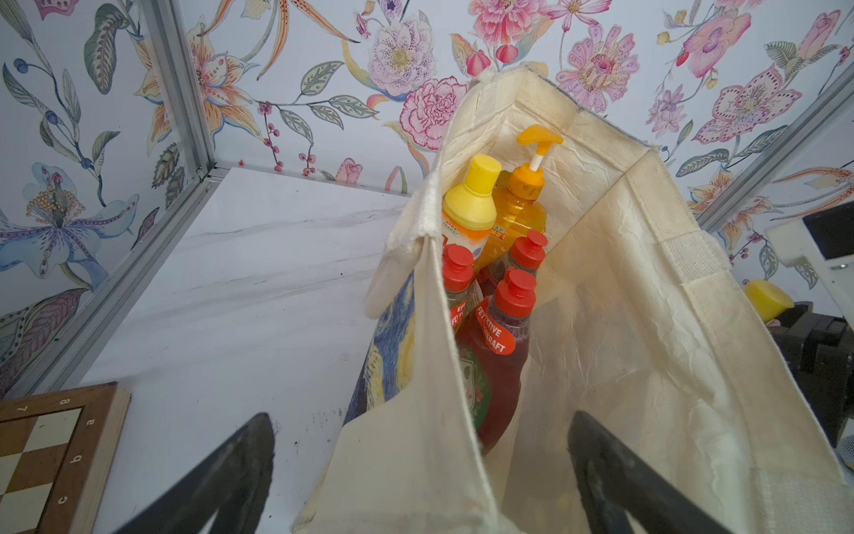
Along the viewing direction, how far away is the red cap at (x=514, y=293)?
219 millimeters
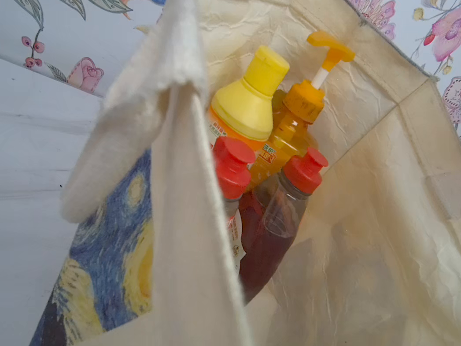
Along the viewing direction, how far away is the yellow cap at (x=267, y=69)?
207 millimeters
